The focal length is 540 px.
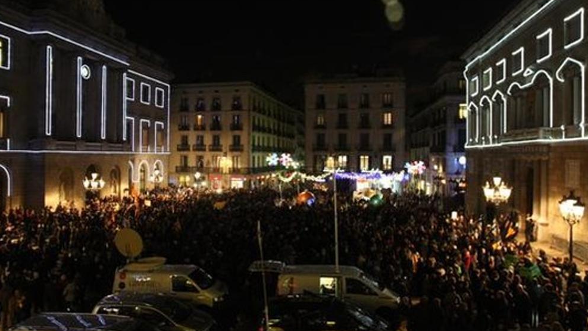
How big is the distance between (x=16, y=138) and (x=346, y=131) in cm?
4440

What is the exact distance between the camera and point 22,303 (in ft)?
41.1

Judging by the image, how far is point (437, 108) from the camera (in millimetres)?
62717

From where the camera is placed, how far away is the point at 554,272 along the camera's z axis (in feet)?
49.3

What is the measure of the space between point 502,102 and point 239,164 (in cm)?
4056

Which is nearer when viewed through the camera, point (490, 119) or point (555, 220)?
point (555, 220)

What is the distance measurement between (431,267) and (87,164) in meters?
32.7

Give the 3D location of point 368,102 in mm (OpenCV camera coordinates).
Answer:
(9757, -8231, 71401)

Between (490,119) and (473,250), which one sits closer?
(473,250)

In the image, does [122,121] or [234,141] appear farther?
[234,141]

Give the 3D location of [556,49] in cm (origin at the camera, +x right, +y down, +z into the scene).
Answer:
(1229, -543, 2588)

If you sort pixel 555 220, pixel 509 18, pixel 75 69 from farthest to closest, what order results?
pixel 75 69 → pixel 509 18 → pixel 555 220

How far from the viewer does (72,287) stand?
1373cm

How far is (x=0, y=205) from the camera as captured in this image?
33715mm

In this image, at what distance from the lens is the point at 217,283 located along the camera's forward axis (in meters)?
14.9

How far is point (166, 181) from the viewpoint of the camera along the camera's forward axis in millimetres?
58684

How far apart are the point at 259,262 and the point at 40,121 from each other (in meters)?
26.1

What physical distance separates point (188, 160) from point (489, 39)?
43025 mm

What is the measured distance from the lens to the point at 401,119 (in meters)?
70.9

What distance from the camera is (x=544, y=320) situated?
11577mm

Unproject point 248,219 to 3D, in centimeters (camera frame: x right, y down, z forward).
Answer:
(-223, 263, 2647)

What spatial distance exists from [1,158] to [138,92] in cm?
2081

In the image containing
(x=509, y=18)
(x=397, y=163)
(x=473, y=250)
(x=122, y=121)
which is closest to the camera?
(x=473, y=250)
